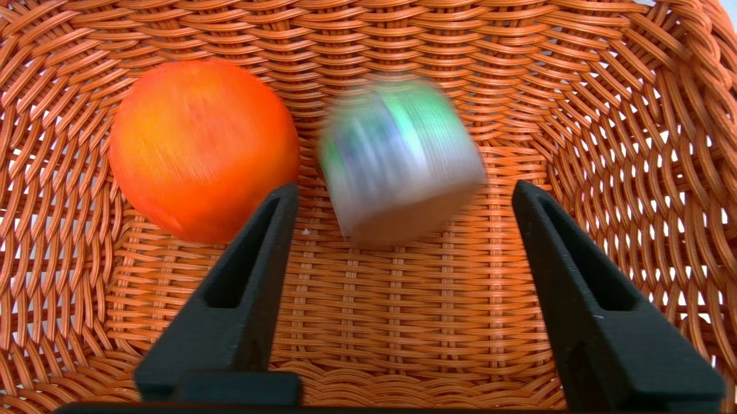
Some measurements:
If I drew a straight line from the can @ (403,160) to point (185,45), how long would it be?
116 millimetres
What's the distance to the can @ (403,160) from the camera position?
151 millimetres
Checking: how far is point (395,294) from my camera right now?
188 millimetres
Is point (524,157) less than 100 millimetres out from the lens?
No
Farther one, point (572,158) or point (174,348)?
Point (572,158)
